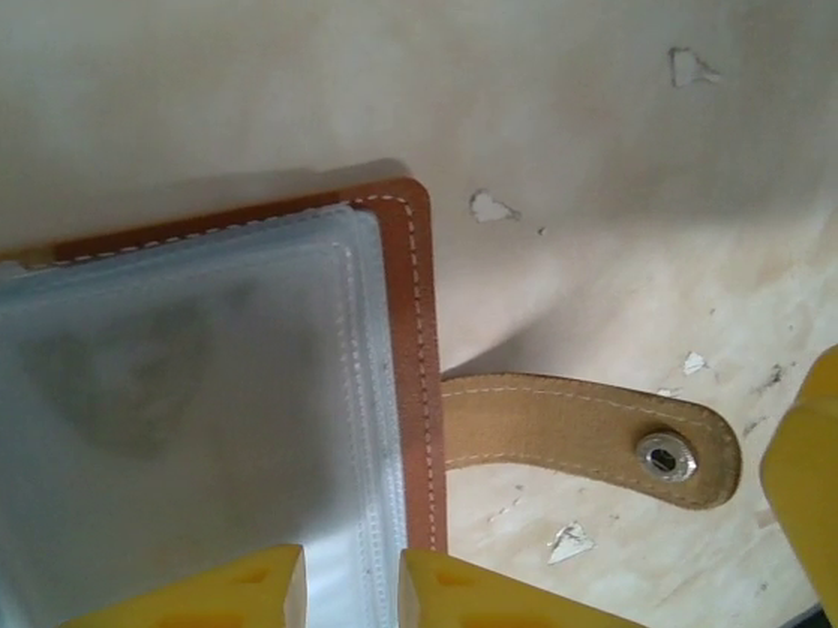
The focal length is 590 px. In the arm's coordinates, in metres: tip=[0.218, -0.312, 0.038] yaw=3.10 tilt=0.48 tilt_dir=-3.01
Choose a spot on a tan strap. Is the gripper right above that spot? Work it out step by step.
Tan strap: pixel (559, 423)
Where the gripper would land: (321, 530)
Gap right in the picture ≈ 0.050 m
Gap up in the picture ≈ 0.012 m
Picture right, in the arm's axes = (cos(yaw), sin(yaw)) = (cos(3.10), sin(3.10)) = (-0.999, 0.042)
Picture up, in the arm's axes = (-sin(yaw), cos(yaw)) = (-0.042, -0.999)
Move = gap right × picture right + gap up × picture up = 0.050 × (-0.999, 0.042) + 0.012 × (-0.042, -0.999) = (-0.050, -0.010) m
New position = tip + move = (0.218, -0.312) + (-0.050, -0.010) = (0.168, -0.322) m
Length of the move = √((-0.050)² + (-0.010)²) = 0.051 m
Lined up (within 0.02 m)? 0.051 ≥ 0.02, so no
